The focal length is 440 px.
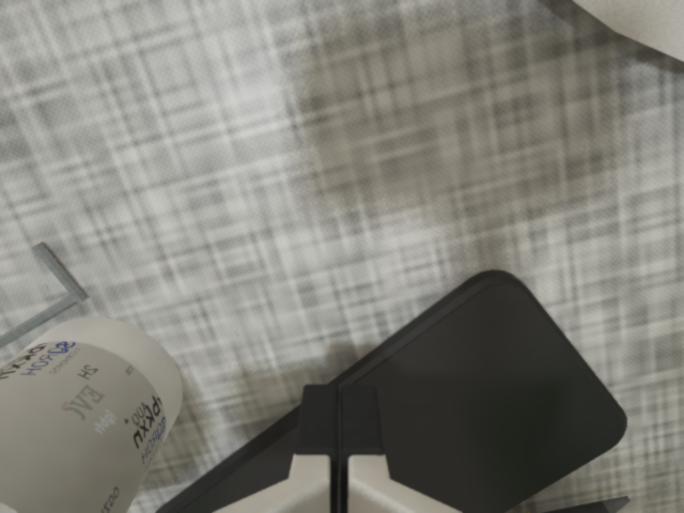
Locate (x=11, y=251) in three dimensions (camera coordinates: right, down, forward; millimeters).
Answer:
(-96, -1, 128)

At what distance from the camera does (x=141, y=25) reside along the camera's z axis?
0.11 m

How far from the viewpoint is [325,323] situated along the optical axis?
13.6 cm

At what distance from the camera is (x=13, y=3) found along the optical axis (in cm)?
10.8

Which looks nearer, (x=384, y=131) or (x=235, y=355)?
(x=384, y=131)

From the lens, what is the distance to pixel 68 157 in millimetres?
119

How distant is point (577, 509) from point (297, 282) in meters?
0.12

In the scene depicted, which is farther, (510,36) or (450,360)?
(450,360)

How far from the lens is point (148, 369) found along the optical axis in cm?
12.7

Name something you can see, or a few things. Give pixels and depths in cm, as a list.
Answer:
- phone (455, 407): 13.6 cm

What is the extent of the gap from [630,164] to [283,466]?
5.40 inches

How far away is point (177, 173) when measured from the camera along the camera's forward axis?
0.12 m

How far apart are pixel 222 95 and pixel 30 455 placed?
9.1 cm

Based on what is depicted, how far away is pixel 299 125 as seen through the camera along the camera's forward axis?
117 mm

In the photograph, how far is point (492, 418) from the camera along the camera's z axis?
0.14 metres

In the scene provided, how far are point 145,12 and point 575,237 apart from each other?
0.424 ft

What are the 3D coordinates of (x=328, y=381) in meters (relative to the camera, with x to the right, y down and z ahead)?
(-0.004, 0.040, 0.142)
